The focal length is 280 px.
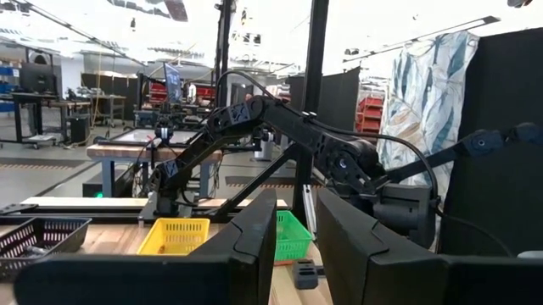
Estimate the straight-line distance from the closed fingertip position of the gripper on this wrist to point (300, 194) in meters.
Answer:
0.666

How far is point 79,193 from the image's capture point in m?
2.985

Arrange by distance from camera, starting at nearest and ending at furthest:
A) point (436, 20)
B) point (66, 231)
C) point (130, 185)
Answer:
point (66, 231) < point (130, 185) < point (436, 20)

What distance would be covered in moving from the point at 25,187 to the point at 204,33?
342.5 cm

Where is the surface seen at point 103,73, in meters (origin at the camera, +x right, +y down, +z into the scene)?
(-2.959, -1.420, 4.734)

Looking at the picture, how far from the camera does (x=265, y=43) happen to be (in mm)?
4627

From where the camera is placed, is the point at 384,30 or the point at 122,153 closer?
the point at 122,153

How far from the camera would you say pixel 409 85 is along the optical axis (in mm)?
2090

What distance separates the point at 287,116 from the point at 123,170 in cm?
190.2

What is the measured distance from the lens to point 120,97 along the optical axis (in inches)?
188.53

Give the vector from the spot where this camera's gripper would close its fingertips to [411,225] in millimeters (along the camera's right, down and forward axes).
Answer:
(155, 66, 218)

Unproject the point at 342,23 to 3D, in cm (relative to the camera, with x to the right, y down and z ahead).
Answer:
(101.4, -193.3, 401.0)

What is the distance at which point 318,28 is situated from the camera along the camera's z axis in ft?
2.277

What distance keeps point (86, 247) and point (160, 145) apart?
1193mm

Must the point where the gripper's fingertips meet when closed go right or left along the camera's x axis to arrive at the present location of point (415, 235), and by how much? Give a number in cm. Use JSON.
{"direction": "right", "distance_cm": 15.8}

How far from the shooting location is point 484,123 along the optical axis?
1527 mm

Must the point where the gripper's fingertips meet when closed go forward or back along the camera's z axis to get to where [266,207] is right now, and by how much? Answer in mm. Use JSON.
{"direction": "back", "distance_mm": 26}

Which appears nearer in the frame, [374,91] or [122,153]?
[122,153]

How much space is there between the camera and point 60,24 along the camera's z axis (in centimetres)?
441.2

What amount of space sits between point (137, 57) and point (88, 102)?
117.5cm

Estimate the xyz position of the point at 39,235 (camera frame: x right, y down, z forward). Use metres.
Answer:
(-0.484, 0.168, 0.562)

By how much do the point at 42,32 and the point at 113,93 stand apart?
4.401 feet

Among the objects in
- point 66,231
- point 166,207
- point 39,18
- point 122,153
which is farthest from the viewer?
point 39,18

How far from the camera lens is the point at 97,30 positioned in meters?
4.557

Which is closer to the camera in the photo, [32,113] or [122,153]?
[122,153]

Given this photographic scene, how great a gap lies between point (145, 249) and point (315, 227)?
398 mm

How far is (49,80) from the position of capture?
4.522m
